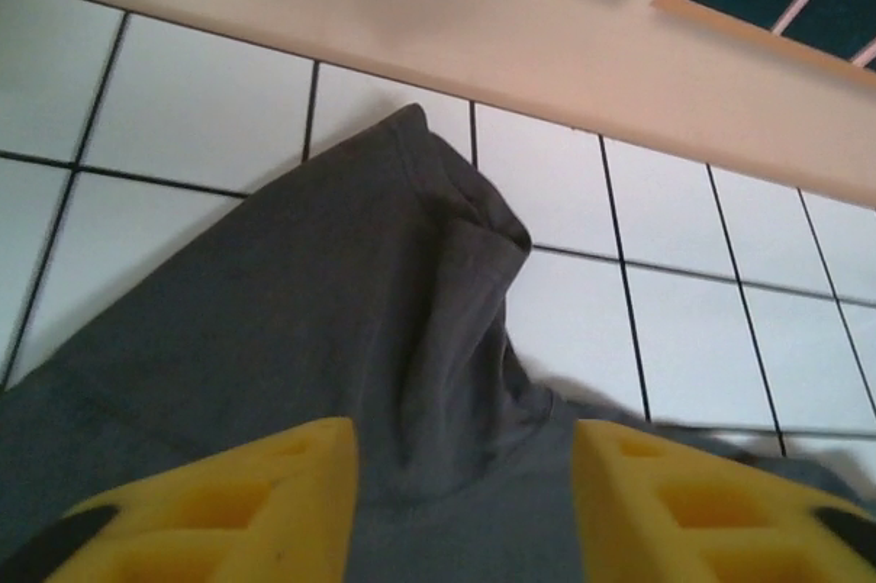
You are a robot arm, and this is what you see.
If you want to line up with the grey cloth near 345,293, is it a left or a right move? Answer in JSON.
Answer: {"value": "left"}
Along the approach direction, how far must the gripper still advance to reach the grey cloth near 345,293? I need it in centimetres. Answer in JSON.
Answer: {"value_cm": 16.7}
